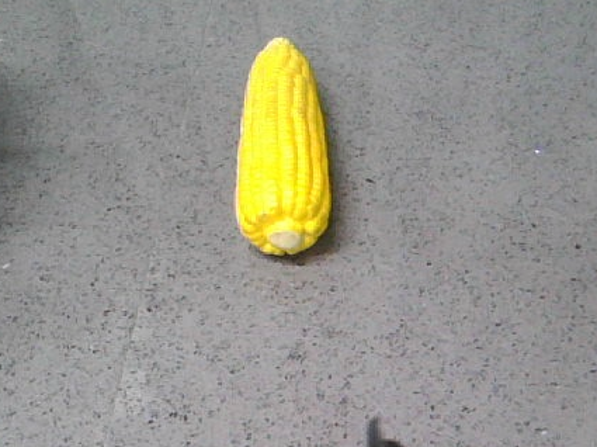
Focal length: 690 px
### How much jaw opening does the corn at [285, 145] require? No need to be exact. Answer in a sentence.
It's about 5 cm across.

